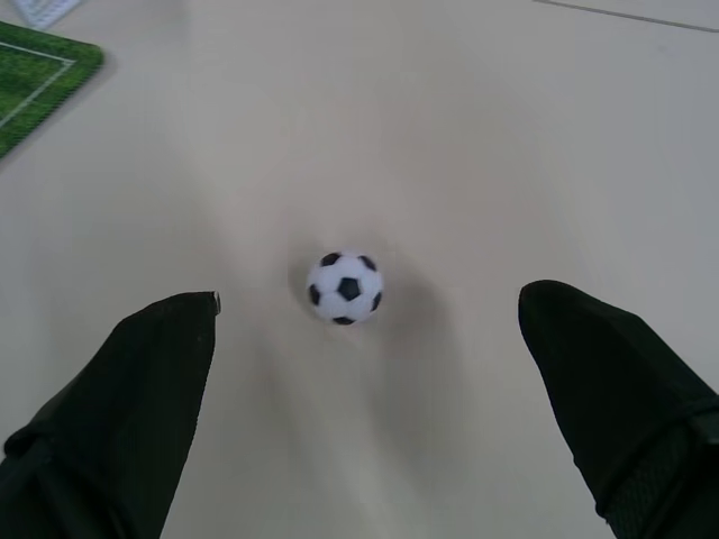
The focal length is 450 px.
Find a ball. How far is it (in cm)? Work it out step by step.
Position in the image: (345, 285)
Opposite edges: (307, 288), (382, 288)
Span in pixels = 382 - 307 = 75 px
Real span ≈ 2.1 cm
Distance from the camera = focal length × real span / span in pixels = 450 × 2.1 / 75 = 12.6 cm
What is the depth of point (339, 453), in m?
0.12
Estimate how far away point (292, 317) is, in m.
0.13
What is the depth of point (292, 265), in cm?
13.9
